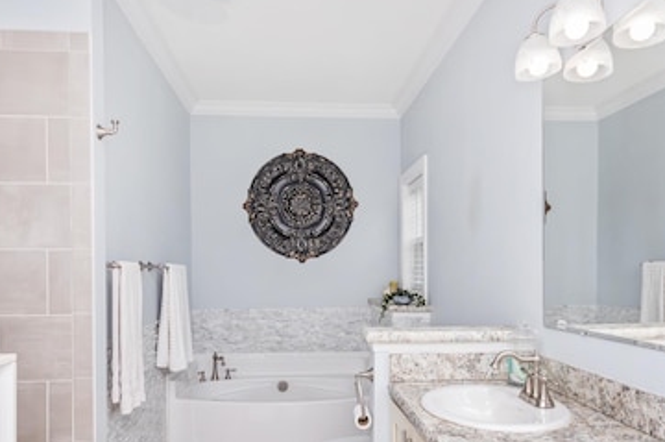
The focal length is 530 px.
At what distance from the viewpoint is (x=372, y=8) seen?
2.83 m

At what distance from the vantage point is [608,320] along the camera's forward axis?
1.46m

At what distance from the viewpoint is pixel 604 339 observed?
4.79ft

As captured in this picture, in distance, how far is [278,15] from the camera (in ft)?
9.50

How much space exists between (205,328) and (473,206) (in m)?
2.53

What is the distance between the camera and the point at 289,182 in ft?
14.2

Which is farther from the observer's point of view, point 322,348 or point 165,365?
point 322,348

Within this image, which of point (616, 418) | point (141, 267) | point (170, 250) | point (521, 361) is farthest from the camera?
point (170, 250)

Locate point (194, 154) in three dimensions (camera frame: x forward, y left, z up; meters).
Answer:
(4.33, 1.09, 0.51)

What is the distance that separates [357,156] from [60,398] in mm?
3012

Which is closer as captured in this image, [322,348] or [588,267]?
[588,267]

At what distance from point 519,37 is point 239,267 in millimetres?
2835

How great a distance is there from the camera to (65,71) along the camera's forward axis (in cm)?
211

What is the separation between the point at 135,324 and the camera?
96.3 inches

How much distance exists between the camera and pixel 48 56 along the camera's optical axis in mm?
2113

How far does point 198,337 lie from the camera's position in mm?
4155

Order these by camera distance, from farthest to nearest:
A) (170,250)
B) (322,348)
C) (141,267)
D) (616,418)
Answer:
(322,348) → (170,250) → (141,267) → (616,418)

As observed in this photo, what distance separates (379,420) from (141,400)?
48.9 inches

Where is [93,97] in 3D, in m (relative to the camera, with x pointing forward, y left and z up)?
(2.12, 0.92, 0.47)

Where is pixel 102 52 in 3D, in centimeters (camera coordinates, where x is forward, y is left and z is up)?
(224, 92, 66)

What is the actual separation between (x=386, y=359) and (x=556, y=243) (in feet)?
2.27

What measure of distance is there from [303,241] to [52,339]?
248 centimetres
